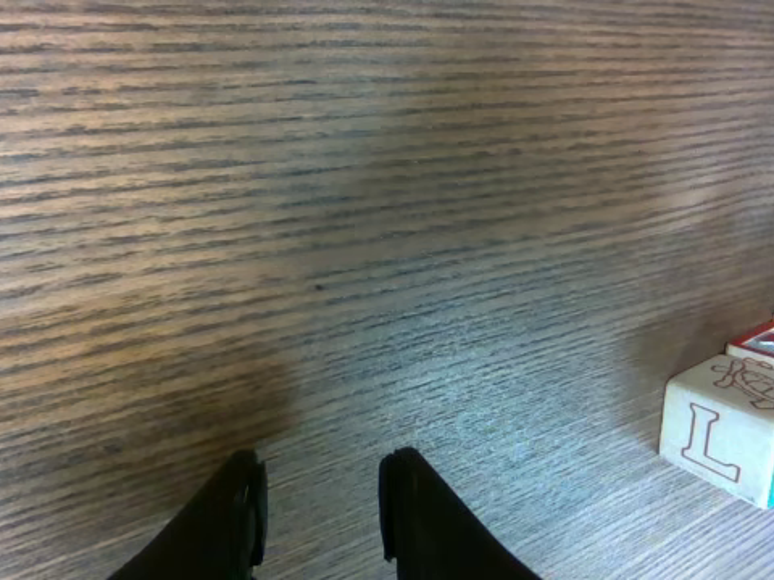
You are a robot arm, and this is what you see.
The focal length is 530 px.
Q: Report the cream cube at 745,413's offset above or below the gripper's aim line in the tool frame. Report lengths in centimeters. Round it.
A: It's 2 cm down.
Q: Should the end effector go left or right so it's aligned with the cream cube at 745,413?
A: I'm going with right.
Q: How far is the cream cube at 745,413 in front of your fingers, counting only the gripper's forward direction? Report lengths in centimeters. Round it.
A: 4 cm.
